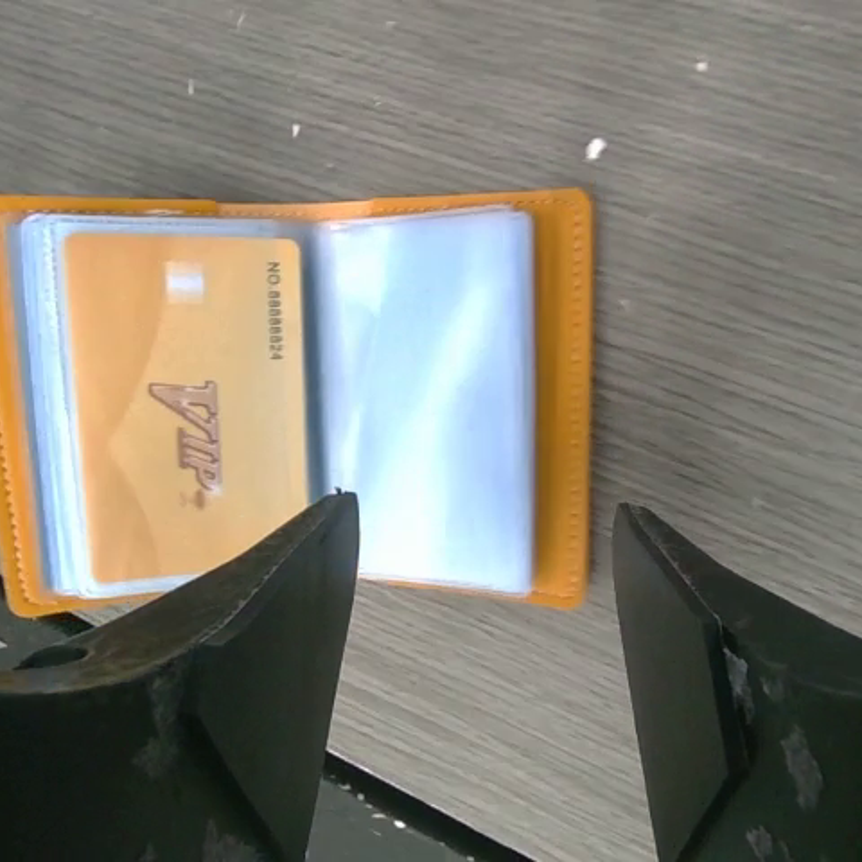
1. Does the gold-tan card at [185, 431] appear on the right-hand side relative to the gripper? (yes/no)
no
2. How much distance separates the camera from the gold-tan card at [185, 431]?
Looks like 194 millimeters.
